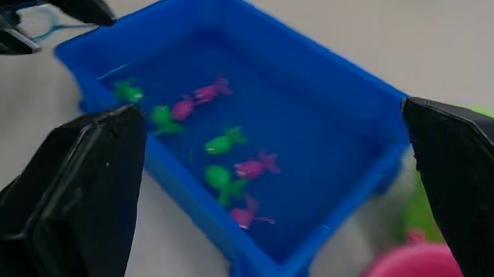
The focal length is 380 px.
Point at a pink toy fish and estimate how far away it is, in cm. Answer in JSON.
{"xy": [248, 169], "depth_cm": 32.4}
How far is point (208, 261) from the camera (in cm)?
28.3
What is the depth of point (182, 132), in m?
0.35
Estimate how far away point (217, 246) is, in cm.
28.7
